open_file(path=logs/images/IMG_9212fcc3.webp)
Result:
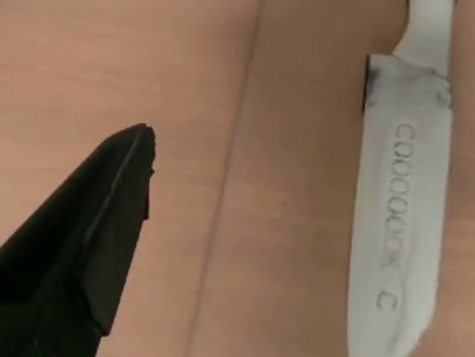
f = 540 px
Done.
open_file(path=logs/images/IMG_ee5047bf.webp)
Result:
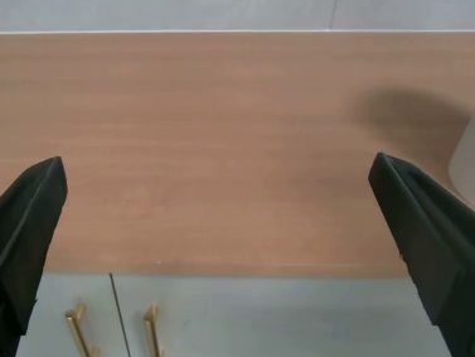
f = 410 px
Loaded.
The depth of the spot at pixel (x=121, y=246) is 0.37 m.
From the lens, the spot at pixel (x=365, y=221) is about 0.42 m away.
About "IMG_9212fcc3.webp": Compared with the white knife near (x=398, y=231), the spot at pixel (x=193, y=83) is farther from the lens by 0.05 m.
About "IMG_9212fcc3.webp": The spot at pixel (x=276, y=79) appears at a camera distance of 0.29 m.
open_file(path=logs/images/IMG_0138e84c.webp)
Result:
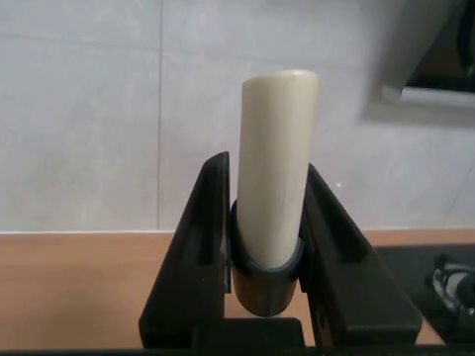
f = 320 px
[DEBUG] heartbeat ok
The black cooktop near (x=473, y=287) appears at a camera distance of 0.74 m.
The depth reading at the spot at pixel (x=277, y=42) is 0.64 m.
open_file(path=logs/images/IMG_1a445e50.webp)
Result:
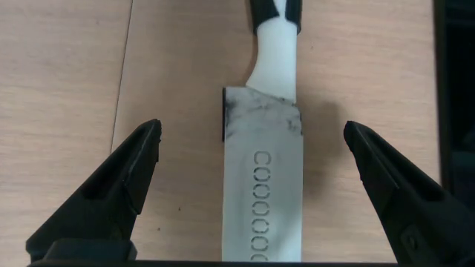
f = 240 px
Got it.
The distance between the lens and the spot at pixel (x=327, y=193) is 0.16 m.
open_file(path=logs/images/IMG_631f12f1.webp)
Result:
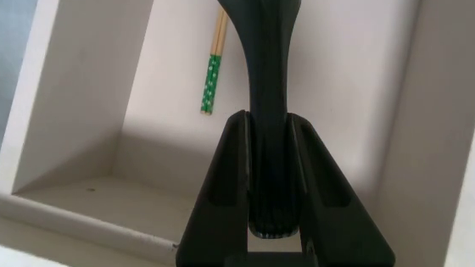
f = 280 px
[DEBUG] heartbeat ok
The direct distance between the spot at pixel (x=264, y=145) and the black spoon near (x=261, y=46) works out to 0.05 m.
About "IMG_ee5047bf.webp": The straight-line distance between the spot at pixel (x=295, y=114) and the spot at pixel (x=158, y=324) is 0.34 m.
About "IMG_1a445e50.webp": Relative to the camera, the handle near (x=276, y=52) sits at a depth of 0.15 m.
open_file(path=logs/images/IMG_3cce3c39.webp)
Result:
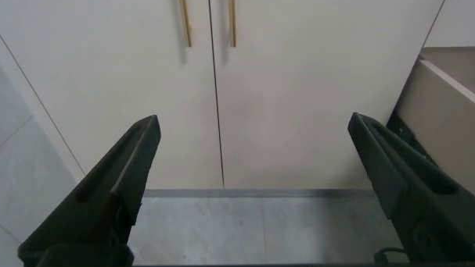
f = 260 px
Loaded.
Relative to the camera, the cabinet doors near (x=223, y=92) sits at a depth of 0.57 m.
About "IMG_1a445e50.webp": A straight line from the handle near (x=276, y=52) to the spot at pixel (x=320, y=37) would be 0.04 m long.
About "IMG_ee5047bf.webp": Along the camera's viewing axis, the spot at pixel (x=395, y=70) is 0.74 m out.
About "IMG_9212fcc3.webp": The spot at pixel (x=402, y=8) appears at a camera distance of 0.29 m.
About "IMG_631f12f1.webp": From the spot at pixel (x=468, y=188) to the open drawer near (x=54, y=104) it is 0.33 m.
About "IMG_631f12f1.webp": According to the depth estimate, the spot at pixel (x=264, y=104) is 0.12 m from the camera.
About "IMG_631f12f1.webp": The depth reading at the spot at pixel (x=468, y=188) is 0.18 m.
